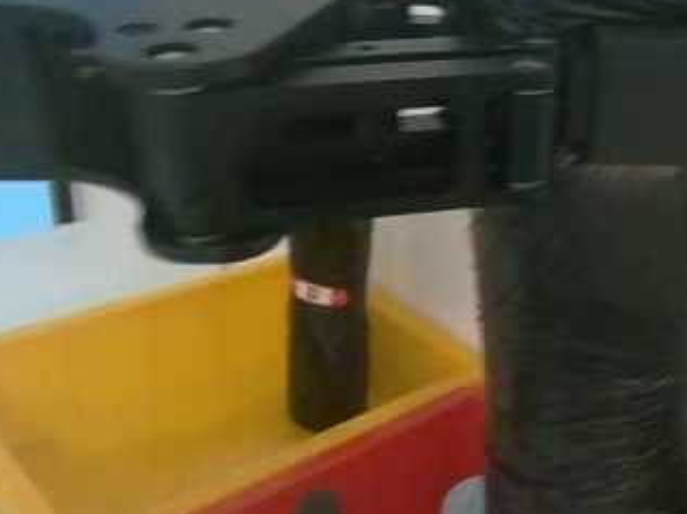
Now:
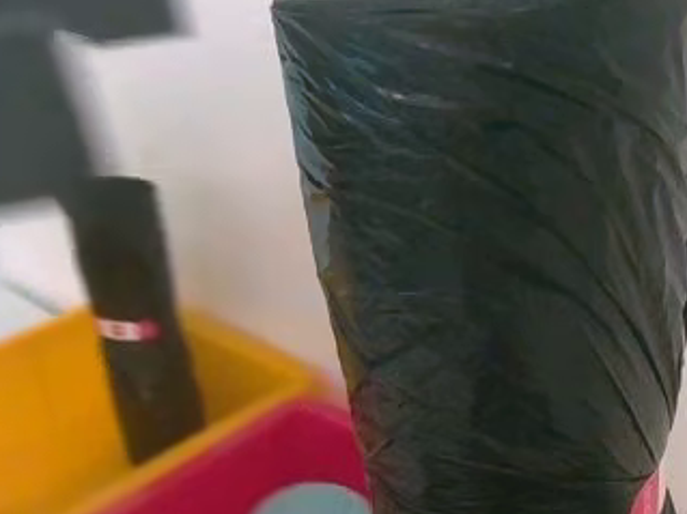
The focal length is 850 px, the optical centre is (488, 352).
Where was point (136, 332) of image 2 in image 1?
[330, 298]
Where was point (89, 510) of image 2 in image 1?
[284, 463]
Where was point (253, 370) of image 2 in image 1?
[434, 356]
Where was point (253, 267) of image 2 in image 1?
[442, 255]
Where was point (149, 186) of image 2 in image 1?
hidden
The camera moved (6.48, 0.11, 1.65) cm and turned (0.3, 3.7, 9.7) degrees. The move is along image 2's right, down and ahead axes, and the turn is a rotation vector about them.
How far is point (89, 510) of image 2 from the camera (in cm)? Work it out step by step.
Match in image 1: (284, 463)
Lens distortion: small
With the camera's turn undone = (284, 463) rotated by (-0.3, -3.7, -9.7) degrees = (248, 508)
Parallax in x = 248 - 89 = 159 px
Pixels from centre = 248 - 488 = -240 px
Depth = (focal length * move right - pixels from centre * move ahead) / parallax = (850 * 6.48 - (-240) * 1.65) / 159 = (5508 - (-396)) / 159 = 5904 / 159 = 37.1 cm
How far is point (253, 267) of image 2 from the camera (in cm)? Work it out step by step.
Match in image 1: (442, 255)
Lens distortion: small
With the camera's turn undone = (442, 255) rotated by (-0.3, -3.7, -9.7) degrees = (372, 273)
Parallax in x = 372 - 253 = 119 px
Pixels from centre = 372 - 488 = -116 px
Depth = (focal length * move right - pixels from centre * move ahead) / parallax = (850 * 6.48 - (-116) * 1.65) / 119 = (5508 - (-191.4)) / 119 = 5699.4 / 119 = 47.9 cm
